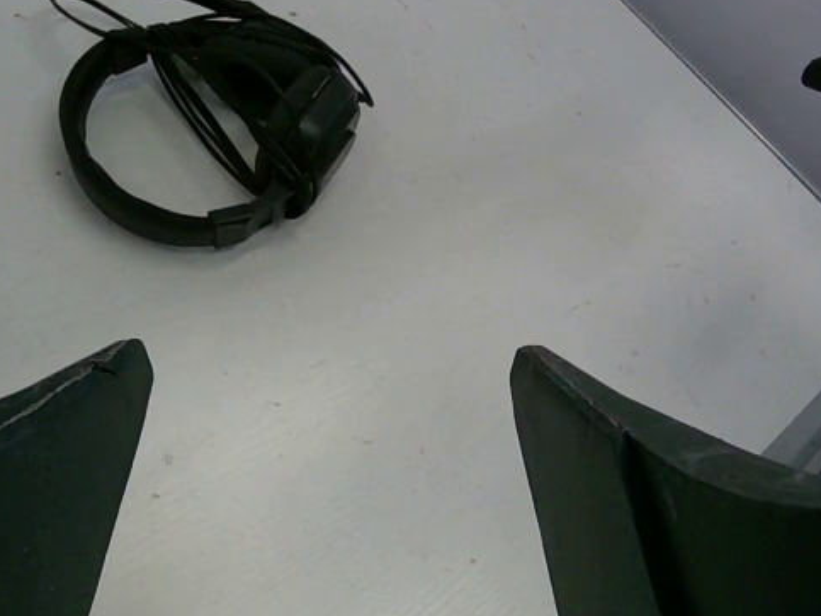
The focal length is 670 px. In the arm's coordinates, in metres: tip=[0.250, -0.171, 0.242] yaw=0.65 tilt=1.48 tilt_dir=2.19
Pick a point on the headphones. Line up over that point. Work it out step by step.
Headphones: pixel (208, 131)
Spot straight below the gripper: (203, 560)
Error right in the picture ≈ -0.034 m
Error up in the picture ≈ 0.268 m
Picture right, in the arm's axes = (cos(yaw), sin(yaw)) = (cos(0.65), sin(0.65)) = (0.796, 0.605)
Picture up, in the arm's axes = (-sin(yaw), cos(yaw)) = (-0.605, 0.796)
Move = error right × picture right + error up × picture up = -0.034 × (0.796, 0.605) + 0.268 × (-0.605, 0.796) = (-0.189, 0.193) m
New position = tip + move = (0.250, -0.171) + (-0.189, 0.193) = (0.061, 0.022) m
Distance to move = √((-0.189)² + 0.193²) = 0.270 m
Already lined up (within 0.02 m)? 0.270 ≥ 0.02, so no
